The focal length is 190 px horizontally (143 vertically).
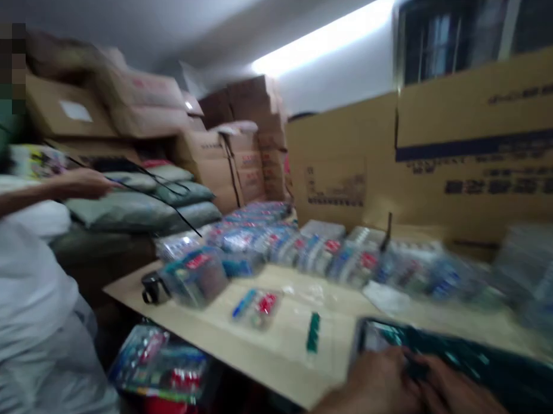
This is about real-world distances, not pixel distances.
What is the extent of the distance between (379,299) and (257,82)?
242.9cm

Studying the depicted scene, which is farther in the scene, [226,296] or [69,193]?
[226,296]

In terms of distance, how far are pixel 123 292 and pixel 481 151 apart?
1.289 meters

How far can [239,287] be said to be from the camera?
616 millimetres

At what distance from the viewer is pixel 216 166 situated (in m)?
1.631

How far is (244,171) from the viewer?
1.953 m

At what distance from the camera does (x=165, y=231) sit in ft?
3.847

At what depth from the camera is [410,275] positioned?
1.739 ft

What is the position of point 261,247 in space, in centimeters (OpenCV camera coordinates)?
(-6.5, 21.7, 76.0)

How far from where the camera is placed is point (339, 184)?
0.780m

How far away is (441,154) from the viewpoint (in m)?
0.585

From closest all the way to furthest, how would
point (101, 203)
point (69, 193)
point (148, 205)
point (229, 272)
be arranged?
point (69, 193) < point (229, 272) < point (101, 203) < point (148, 205)

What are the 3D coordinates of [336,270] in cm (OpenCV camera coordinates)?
(17.7, 25.5, 58.7)

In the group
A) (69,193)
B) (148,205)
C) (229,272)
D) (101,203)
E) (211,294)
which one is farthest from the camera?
(148,205)

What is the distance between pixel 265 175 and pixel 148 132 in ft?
4.609

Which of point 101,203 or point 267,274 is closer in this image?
point 267,274

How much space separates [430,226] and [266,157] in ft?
6.327

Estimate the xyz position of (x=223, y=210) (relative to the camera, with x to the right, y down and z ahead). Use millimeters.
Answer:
(-502, 38, 1734)

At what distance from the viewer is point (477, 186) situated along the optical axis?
583mm

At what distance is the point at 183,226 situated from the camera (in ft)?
4.109

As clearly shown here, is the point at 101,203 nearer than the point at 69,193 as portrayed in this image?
No

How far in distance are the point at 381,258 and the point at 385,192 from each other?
0.959ft

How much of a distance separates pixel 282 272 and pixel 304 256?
0.458ft
